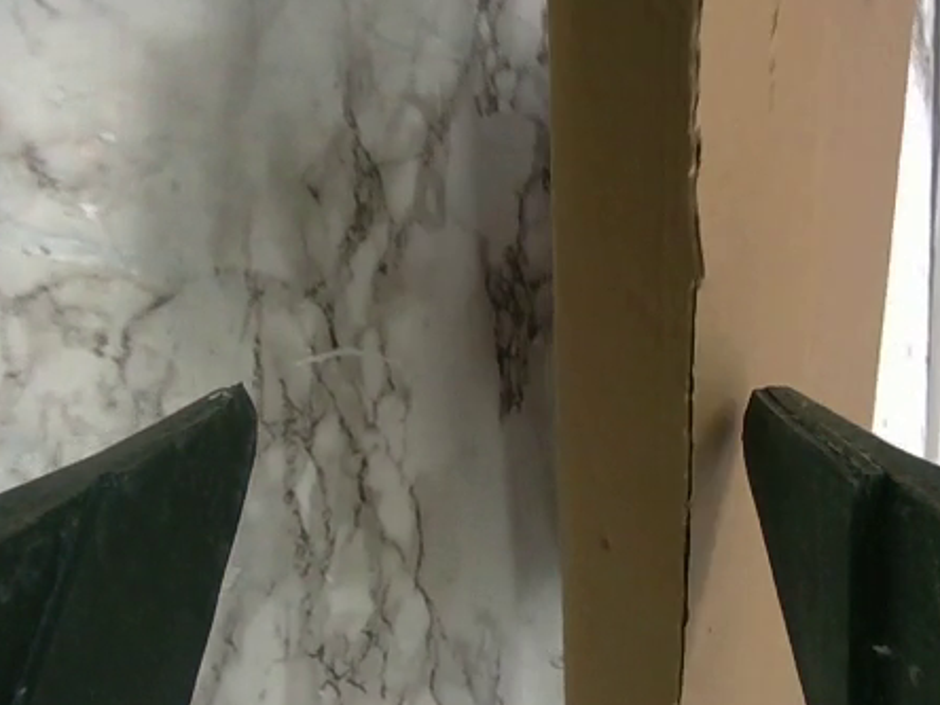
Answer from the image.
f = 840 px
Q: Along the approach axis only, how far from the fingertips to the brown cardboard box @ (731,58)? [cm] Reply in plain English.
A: 3.3 cm.
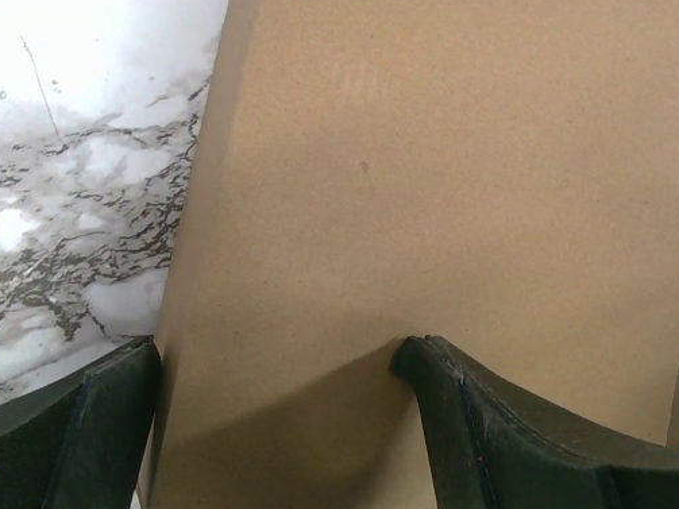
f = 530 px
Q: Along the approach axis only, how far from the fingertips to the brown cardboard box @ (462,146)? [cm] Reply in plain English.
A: 4.6 cm.
